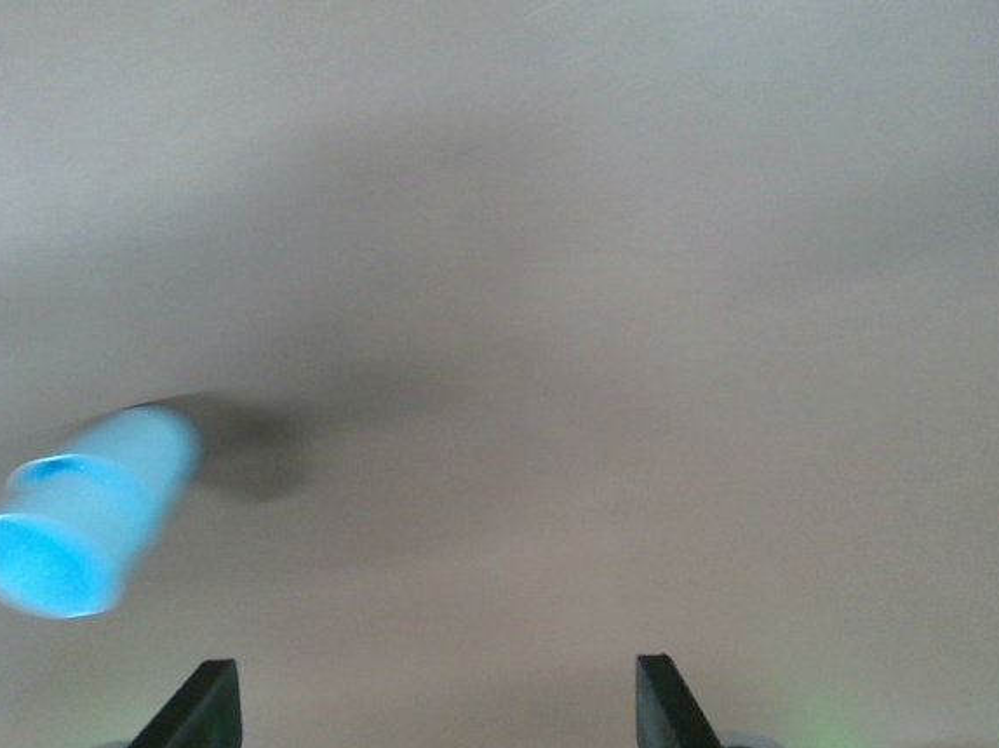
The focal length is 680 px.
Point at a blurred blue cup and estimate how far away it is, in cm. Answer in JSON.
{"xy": [72, 515], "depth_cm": 32.6}
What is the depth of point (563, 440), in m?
0.441
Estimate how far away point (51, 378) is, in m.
0.440
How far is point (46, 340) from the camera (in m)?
0.425
